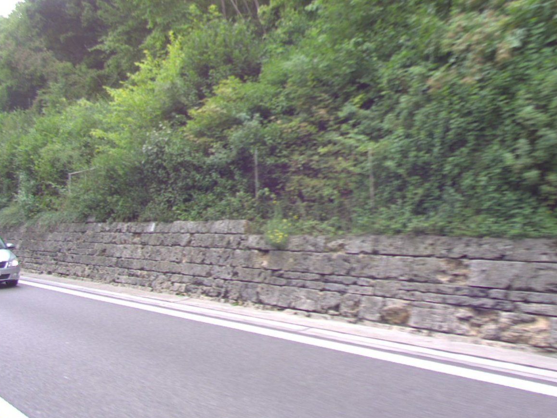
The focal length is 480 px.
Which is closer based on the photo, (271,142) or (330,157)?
(330,157)

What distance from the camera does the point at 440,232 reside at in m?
6.84

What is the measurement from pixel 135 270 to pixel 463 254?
28.6 feet

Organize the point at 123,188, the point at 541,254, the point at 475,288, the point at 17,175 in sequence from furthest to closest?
1. the point at 17,175
2. the point at 123,188
3. the point at 475,288
4. the point at 541,254

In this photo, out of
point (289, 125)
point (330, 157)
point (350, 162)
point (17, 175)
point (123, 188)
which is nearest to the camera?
point (350, 162)

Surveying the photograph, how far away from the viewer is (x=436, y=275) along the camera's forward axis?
260 inches

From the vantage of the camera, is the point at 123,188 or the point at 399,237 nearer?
the point at 399,237

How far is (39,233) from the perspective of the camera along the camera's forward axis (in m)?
18.1

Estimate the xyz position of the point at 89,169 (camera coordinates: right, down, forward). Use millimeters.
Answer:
(-5928, -1209, 15810)

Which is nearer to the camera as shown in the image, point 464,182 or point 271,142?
point 464,182

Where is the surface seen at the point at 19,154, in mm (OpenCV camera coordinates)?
(-10664, -2199, 20992)

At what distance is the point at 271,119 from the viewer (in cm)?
1078

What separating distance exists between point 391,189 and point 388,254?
1.19 m

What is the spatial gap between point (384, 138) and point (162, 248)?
6111 millimetres

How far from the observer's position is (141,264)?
12470 mm

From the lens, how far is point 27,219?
63.1ft

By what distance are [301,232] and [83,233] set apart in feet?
30.6

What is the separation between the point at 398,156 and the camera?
7.78 meters

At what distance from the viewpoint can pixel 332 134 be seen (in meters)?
9.67

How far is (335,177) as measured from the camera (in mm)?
9066

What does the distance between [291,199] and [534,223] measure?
510 centimetres

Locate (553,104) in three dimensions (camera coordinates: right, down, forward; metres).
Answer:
(3.70, -1.37, 6.12)

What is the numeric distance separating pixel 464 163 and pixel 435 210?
2.66ft
